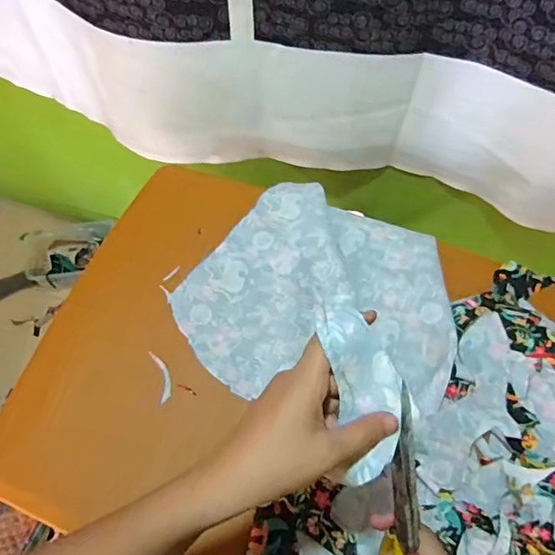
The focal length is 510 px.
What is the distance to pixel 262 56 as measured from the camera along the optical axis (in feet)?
2.240

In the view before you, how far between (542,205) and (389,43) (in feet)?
1.169

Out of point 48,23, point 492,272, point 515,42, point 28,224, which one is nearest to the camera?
point 515,42

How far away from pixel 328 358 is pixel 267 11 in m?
0.474

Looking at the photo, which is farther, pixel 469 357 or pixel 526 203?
pixel 526 203

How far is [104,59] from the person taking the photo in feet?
2.440

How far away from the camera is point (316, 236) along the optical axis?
677mm

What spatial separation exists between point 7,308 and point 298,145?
3.125 ft

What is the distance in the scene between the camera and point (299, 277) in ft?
2.154

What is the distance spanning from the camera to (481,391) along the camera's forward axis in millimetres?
588

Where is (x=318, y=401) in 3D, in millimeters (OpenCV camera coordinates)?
(25, 74, 306)

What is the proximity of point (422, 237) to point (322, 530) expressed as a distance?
1.274 feet

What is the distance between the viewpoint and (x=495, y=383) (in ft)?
1.943

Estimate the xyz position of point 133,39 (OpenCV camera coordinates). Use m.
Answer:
(-0.193, -0.318, 0.687)

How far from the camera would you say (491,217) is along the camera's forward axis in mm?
881

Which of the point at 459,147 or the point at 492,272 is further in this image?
the point at 459,147

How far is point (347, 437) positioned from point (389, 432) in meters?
0.032

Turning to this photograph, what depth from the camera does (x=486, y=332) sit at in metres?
0.614

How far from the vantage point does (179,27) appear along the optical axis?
0.629 meters

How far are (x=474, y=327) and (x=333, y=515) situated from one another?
273mm

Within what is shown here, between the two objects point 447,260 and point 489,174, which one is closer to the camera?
point 447,260

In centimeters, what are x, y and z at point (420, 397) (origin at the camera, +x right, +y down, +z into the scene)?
(15.9, 13.3, 57.0)

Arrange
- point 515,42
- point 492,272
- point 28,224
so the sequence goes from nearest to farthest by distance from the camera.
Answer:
point 515,42, point 492,272, point 28,224
